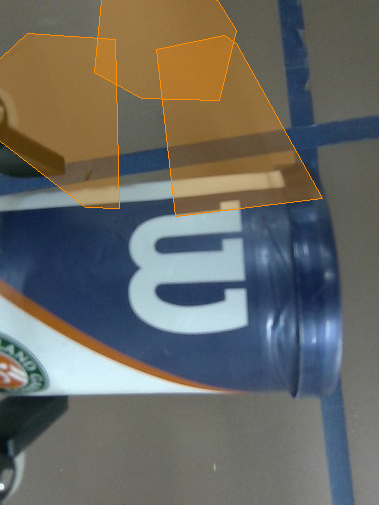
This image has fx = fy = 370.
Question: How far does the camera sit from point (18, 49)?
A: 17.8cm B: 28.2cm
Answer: A: 17.8cm

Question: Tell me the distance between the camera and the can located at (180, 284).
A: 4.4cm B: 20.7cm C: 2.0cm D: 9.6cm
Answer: D: 9.6cm

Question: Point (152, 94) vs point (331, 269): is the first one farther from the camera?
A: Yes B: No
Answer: A: Yes

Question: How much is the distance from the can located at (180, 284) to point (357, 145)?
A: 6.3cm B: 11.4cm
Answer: B: 11.4cm

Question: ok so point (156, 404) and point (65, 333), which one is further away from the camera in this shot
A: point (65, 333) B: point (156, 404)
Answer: B: point (156, 404)

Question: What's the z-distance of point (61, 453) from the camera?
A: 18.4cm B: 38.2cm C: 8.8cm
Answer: A: 18.4cm

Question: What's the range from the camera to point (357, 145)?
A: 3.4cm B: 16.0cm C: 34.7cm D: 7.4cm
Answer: B: 16.0cm

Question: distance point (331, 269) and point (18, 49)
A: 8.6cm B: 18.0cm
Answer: B: 18.0cm

